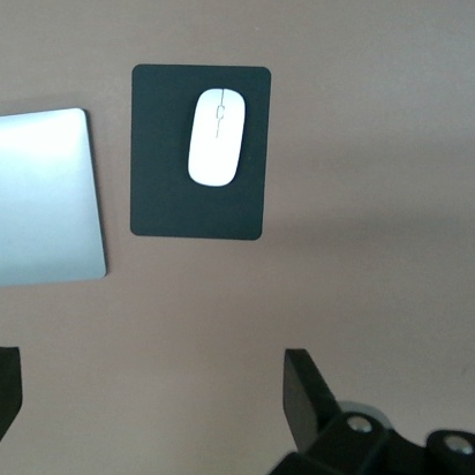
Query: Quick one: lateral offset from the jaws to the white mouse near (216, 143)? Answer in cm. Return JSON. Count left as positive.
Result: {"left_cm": -5.1}
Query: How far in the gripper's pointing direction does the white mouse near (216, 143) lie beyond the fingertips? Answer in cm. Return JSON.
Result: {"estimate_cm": 36.6}
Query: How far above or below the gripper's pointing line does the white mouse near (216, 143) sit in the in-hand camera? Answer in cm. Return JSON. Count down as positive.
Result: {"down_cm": -10.0}
